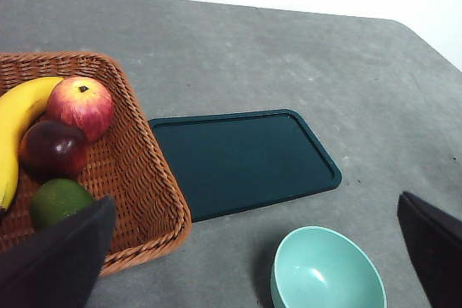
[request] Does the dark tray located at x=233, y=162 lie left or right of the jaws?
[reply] Left
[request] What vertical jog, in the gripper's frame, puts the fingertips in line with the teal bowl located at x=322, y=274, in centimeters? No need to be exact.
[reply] Down 25 cm
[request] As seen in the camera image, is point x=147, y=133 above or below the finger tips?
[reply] Above
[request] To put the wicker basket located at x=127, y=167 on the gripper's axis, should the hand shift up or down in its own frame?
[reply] Down
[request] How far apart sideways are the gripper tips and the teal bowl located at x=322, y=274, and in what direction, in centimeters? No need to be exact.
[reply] Right 7 cm
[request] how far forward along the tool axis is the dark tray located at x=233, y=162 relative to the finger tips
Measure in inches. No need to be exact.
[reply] 14 in
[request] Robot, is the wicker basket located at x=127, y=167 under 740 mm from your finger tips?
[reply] Yes
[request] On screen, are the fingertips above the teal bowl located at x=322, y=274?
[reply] Yes
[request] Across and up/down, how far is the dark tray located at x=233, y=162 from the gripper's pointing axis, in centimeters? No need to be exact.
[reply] Left 3 cm, down 18 cm
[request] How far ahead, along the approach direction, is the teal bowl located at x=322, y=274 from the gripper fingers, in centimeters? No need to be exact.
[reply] 23 cm
